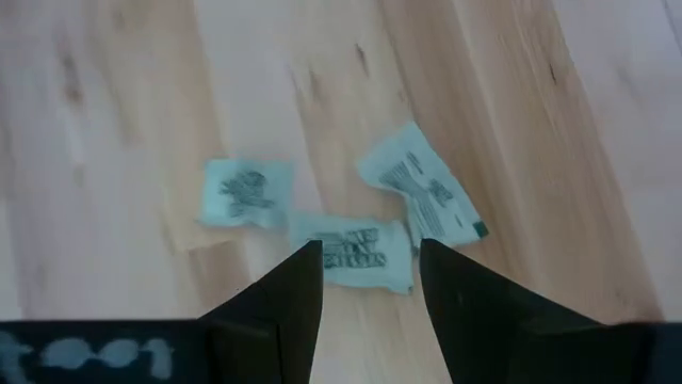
[request] Tell me how far into the scene the spot at column 90, row 29 sits, measured from the camera. Use a full sentence.
[reply] The z-distance from the camera to the spot at column 90, row 29 is 19.5 centimetres.
[request] What is the true 3D distance from the spot at column 361, row 192 to the spot at column 90, row 29? Use a full sentence.
[reply] distance from the spot at column 361, row 192 to the spot at column 90, row 29 is roughly 18.2 centimetres
[request] Please report the distance between the lens and the spot at column 289, row 80. Use a full sentence.
[reply] The distance between the camera and the spot at column 289, row 80 comes out to 17.1 centimetres.
[request] Ranking the spot at column 67, row 26 and the spot at column 459, row 222 by distance from the camera, which comes out farther? Use a full sentence.
[reply] Of the spot at column 67, row 26 and the spot at column 459, row 222, the one with the larger depth is the spot at column 67, row 26.
[request] What is the distance between the camera and the spot at column 271, row 108? Use a full sentence.
[reply] From where the picture was taken, the spot at column 271, row 108 is about 17.1 centimetres away.
[request] i need the depth for the spot at column 361, row 192
Use a full sentence.
[reply] In this image, the depth of the spot at column 361, row 192 is roughly 16.0 centimetres.
